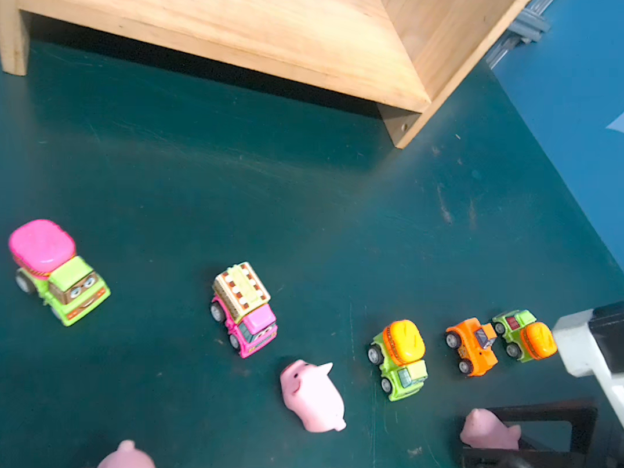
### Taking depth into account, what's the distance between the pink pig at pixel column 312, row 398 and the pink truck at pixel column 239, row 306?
~70 millimeters

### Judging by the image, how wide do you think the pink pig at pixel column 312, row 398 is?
~35 millimeters

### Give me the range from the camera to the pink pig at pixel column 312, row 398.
~242 millimeters

